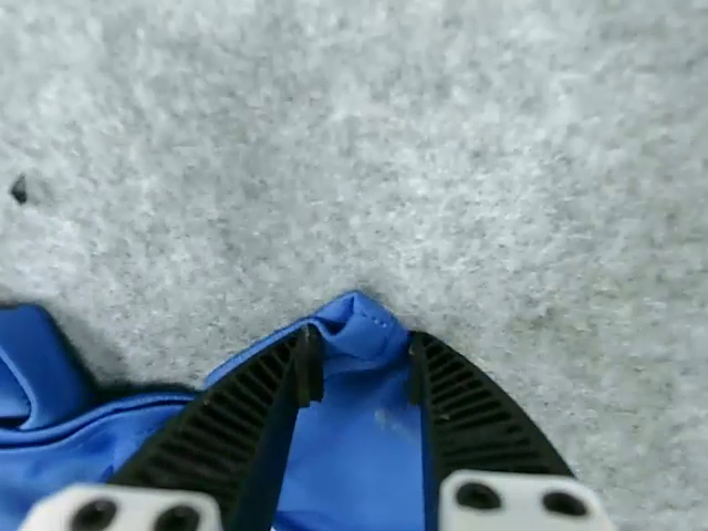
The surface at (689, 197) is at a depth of 11.2 cm.
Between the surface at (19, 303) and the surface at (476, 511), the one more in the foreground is the surface at (476, 511).
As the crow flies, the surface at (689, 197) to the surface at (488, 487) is 8.1 cm.
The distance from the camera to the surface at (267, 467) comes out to 9.8 cm.
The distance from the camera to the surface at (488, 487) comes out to 7.7 cm.
